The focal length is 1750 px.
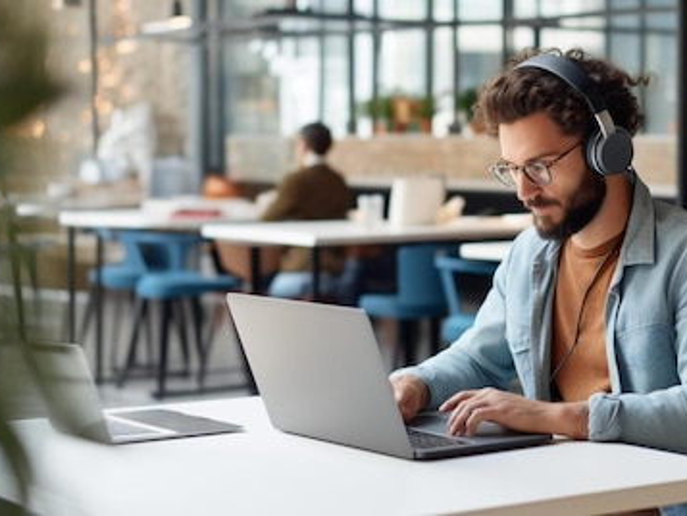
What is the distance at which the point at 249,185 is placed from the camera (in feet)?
47.8

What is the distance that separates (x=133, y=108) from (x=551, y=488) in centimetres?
1419

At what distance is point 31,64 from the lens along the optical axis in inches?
14.0

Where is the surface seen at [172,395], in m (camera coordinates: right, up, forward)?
(-0.83, -0.67, 8.50)

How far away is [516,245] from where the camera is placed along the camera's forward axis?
297cm

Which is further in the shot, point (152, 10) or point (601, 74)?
point (152, 10)

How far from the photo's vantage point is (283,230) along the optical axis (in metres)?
7.42

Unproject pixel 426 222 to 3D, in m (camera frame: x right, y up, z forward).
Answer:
(0.38, 0.16, 7.98)

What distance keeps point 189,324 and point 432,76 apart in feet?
13.1

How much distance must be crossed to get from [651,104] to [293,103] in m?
3.33

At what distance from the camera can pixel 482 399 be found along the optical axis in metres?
2.47

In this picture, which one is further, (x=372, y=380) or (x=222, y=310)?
(x=222, y=310)

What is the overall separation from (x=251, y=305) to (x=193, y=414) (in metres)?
0.36

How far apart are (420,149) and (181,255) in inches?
162

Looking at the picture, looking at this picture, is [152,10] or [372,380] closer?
[372,380]

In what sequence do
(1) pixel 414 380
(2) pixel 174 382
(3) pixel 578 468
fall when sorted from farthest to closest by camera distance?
1. (2) pixel 174 382
2. (1) pixel 414 380
3. (3) pixel 578 468

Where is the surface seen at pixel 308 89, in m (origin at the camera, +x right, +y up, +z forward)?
(-0.32, 1.55, 16.09)

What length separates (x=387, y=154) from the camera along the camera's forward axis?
521 inches

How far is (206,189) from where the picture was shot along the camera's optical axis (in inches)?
479

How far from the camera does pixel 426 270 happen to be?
25.0ft

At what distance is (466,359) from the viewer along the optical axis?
2.93 meters

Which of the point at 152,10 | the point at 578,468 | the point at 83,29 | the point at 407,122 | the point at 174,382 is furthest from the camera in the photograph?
the point at 152,10

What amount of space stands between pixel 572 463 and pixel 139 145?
13681 mm
